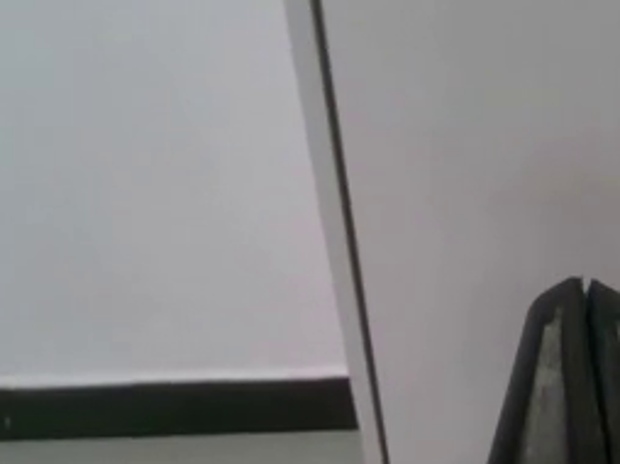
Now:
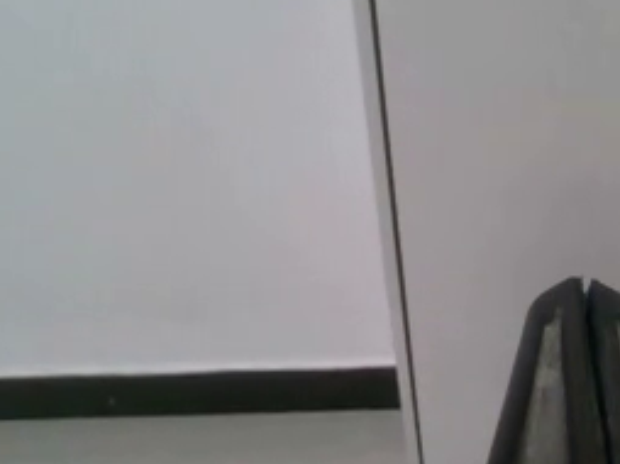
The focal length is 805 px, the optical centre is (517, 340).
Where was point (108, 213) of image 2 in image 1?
out of view
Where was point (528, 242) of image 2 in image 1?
[551, 172]
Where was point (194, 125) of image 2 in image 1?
[75, 40]
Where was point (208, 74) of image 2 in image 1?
out of view
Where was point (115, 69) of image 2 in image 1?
out of view
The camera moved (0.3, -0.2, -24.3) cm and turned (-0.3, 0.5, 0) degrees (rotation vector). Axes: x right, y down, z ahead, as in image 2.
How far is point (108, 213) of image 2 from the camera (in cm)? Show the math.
In image 1: out of view, so can't triangulate
Depth ~ 89.0 cm
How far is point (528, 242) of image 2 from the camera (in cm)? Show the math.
In image 1: (551, 172)
Lens distortion: small
Without the rotation = (551, 172) rotated by (0.3, -0.5, 0) degrees = (544, 168)
Disparity in y = 168 - 242 = -74 px
Pixels from centre = 168 - 340 = -172 px
Depth = (focal length * move down - pixels from centre * move ahead) / disparity = (805 * (-0.2) - (-172) * (-24.3)) / (-74) = (-161 - 4179.6) / (-74) = -4340.6 / (-74) = 58.7 cm
